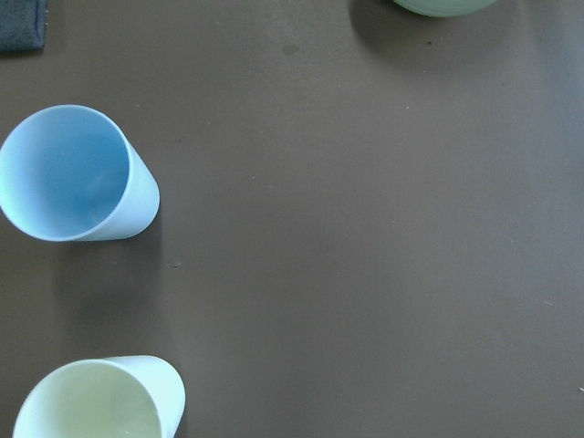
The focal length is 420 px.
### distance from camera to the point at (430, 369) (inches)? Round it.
12in.

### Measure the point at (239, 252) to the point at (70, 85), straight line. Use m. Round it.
0.19m.

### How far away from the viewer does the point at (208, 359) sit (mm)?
293mm.

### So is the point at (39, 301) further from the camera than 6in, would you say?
Yes.

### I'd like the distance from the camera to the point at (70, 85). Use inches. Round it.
13in.

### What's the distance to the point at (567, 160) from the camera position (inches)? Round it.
12in.

